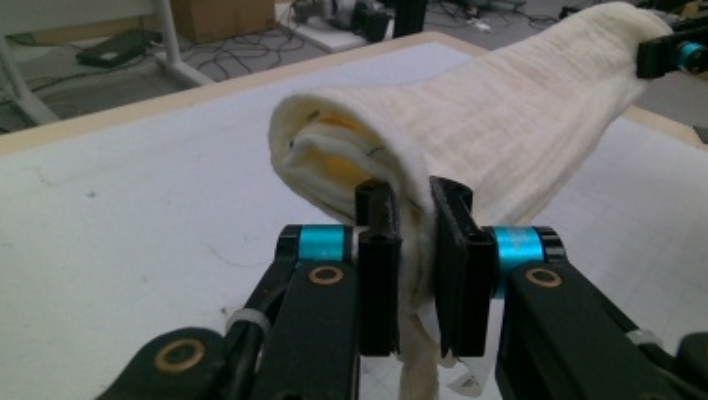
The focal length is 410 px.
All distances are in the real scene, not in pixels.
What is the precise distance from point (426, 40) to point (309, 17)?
6.839ft

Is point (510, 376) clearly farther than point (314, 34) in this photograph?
No

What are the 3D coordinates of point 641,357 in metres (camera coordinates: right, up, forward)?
(0.037, -0.020, 0.050)

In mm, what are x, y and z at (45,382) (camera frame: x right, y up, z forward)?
(-152, -90, 206)

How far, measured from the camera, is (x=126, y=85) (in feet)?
5.99

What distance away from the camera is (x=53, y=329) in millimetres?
227

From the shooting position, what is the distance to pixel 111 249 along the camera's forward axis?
27.2 centimetres

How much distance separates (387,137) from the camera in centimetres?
10.7

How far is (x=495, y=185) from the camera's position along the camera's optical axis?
0.16m

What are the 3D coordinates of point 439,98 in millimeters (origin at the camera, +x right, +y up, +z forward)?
(39, 46, 182)

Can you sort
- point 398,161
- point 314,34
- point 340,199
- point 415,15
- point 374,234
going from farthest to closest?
1. point 314,34
2. point 415,15
3. point 340,199
4. point 398,161
5. point 374,234

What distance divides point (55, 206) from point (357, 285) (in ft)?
1.04

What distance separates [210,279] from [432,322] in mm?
196

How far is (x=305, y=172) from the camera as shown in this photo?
0.14m

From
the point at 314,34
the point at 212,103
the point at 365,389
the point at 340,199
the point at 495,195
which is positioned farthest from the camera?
the point at 314,34

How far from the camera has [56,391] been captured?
7.99 inches

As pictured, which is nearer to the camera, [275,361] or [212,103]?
[275,361]

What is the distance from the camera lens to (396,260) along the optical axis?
8.0 centimetres

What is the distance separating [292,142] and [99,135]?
1.040 ft

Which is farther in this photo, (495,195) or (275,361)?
(495,195)

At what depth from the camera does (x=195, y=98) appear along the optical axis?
43.9 centimetres

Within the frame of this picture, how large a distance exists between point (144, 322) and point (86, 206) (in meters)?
0.12

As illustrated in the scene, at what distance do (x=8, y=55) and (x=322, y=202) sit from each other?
1833 mm
